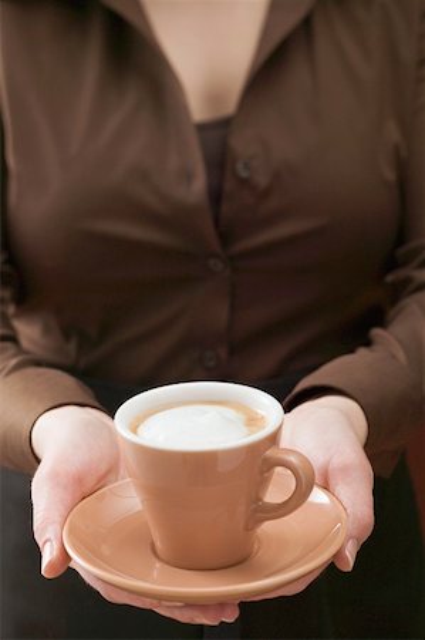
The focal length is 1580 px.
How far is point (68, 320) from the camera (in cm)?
108.3
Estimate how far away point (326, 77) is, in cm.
105.8
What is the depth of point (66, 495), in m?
0.867
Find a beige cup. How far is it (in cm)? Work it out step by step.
Pixel: (209, 478)
Opposite edges: (169, 386), (243, 559)
Apparent size = sqrt((243 - 169)**2 + (559 - 386)**2) = 188 px
True size ~ 9.7 cm
Depth = focal length * true size / apparent size = 1580 * 9.7 / 188 = 81.5 cm
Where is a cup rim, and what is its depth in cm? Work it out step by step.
Pixel: (199, 390)
Opposite edges: (115, 413), (282, 407)
Apparent size = sqrt((282 - 115)**2 + (413 - 407)**2) = 167 px
True size ~ 8.9 cm
Depth = focal length * true size / apparent size = 1580 * 8.9 / 167 = 84.2 cm
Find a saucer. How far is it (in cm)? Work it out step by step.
Pixel: (147, 575)
Opposite edges: (67, 549), (343, 541)
Apparent size = sqrt((343 - 67)**2 + (549 - 541)**2) = 276 px
True size ~ 14.5 cm
Depth = focal length * true size / apparent size = 1580 * 14.5 / 276 = 83.0 cm
